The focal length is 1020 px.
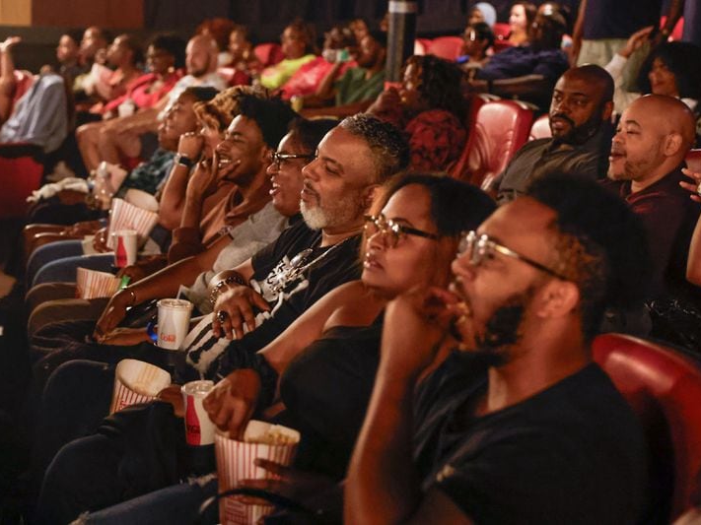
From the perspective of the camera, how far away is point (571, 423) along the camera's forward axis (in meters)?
1.29

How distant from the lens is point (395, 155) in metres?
2.45

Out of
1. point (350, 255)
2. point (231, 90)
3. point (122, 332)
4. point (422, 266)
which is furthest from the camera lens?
point (231, 90)

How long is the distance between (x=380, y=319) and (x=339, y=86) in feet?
18.1

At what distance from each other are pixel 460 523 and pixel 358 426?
52 cm

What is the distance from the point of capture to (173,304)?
2.52 m

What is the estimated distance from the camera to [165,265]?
3.31 m

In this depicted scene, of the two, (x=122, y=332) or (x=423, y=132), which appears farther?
(x=423, y=132)

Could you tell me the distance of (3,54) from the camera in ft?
23.7

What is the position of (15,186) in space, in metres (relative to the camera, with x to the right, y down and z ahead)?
(-2.00, -0.45, 6.08)

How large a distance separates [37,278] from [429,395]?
2282 mm

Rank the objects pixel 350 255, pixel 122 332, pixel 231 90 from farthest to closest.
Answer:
pixel 231 90 → pixel 122 332 → pixel 350 255

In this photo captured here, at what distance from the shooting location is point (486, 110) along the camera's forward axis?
4067 mm

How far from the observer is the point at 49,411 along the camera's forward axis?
2454 millimetres

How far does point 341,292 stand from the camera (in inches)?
79.0

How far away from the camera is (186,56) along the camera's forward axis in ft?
21.5

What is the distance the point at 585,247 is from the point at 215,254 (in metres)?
1.84

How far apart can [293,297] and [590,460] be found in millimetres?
1111

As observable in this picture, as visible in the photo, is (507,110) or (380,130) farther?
(507,110)

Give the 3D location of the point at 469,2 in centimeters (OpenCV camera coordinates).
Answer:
(134, -292, 1149)

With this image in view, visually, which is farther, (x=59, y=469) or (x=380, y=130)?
(x=380, y=130)

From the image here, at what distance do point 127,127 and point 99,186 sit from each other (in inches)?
63.3

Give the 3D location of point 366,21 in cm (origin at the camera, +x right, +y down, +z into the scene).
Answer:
(18, -278, 1176)
